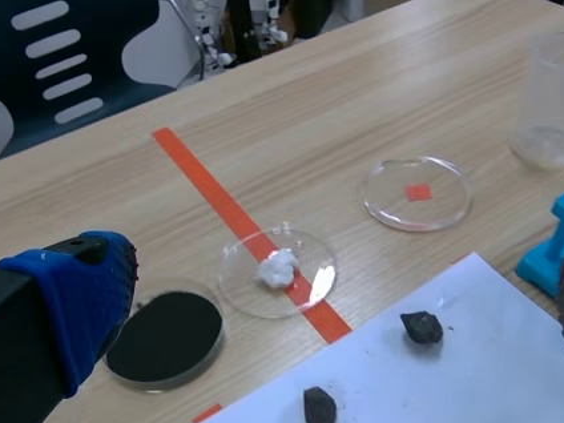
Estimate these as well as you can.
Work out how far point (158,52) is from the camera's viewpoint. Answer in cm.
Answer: 203.8 cm or so.
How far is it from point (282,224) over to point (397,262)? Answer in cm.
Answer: About 10.2 cm, straight-line.
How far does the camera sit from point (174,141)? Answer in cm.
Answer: 54.8 cm or so.
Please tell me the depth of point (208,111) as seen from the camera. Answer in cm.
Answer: Its depth is about 58.7 cm.
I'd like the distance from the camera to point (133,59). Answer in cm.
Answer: 197.2 cm.
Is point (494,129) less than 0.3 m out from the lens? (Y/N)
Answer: N
